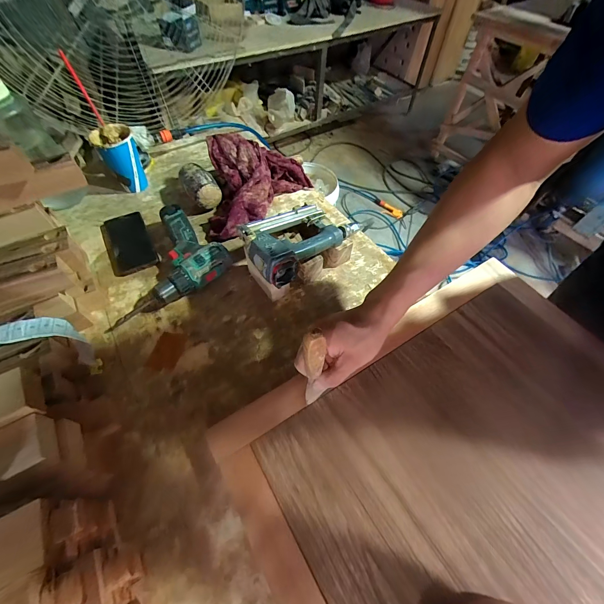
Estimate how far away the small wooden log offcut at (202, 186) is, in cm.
67.9
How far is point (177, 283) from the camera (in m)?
0.549
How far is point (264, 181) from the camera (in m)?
0.595
